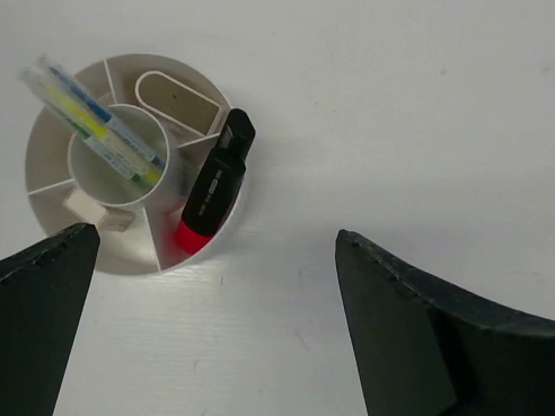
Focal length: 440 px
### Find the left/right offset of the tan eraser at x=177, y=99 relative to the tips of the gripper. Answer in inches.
1.3 in left

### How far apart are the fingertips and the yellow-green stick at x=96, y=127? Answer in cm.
14.1 cm

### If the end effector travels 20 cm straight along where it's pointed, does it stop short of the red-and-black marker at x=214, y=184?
no

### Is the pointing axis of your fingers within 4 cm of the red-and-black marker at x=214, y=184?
no

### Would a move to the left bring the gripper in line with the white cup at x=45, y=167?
yes

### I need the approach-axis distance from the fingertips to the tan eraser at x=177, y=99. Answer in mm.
164 mm

